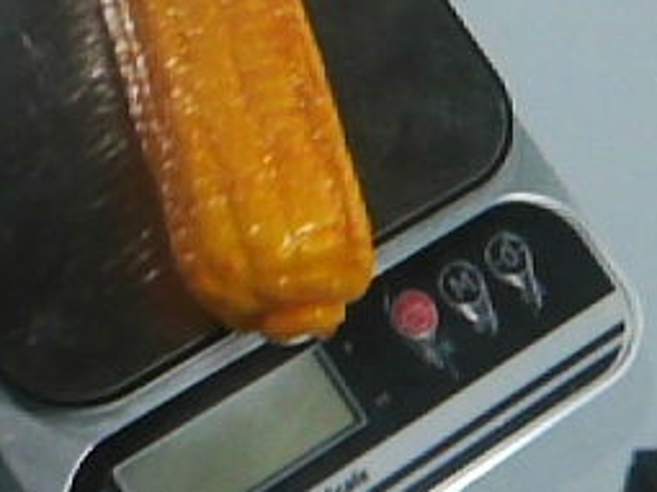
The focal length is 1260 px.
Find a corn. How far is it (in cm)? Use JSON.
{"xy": [238, 127], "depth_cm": 24.0}
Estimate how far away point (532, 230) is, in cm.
30.7
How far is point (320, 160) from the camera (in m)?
0.24
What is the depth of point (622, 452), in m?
0.32
